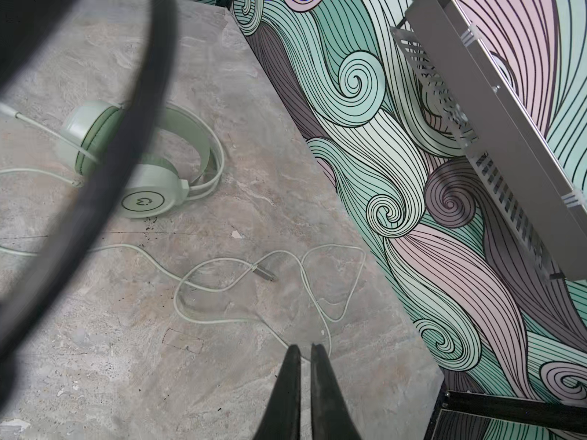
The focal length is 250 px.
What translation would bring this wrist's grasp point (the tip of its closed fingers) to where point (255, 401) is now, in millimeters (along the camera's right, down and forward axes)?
(-61, 214, 296)

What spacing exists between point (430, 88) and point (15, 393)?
0.596 metres

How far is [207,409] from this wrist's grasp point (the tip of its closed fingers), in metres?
0.352

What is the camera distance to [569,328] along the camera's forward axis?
1.419 feet

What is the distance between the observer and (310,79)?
63.6 centimetres

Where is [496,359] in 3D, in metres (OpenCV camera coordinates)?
(0.462, 0.297, 0.546)

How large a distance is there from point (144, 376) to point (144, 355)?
0.89 inches

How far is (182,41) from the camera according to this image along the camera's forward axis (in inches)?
22.70

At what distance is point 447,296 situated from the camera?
1.904ft

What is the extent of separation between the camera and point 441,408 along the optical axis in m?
0.625

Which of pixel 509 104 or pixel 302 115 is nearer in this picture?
pixel 509 104

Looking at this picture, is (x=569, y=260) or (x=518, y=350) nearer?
(x=569, y=260)

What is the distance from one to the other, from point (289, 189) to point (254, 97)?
24.7 centimetres

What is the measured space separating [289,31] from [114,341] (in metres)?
0.704

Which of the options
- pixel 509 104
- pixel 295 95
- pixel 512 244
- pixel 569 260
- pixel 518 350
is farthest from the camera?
pixel 295 95

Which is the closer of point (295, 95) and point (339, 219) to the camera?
point (339, 219)

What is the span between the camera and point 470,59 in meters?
0.289

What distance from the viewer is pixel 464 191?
18.98 inches

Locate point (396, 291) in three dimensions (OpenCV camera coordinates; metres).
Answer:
(0.283, 0.182, 0.669)

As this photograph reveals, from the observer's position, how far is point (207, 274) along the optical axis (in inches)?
16.66

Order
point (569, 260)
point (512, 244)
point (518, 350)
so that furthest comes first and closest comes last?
1. point (518, 350)
2. point (512, 244)
3. point (569, 260)

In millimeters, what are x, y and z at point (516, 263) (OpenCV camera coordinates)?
(433, 79, 460)

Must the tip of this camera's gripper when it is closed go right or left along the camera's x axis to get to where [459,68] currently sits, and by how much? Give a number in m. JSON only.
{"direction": "right", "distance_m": 0.205}

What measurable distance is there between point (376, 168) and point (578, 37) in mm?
356

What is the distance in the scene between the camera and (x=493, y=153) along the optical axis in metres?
0.304

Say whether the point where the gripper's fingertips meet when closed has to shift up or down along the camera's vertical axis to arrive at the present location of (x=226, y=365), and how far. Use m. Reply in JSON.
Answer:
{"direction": "down", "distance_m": 0.159}

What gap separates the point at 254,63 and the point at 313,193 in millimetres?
380
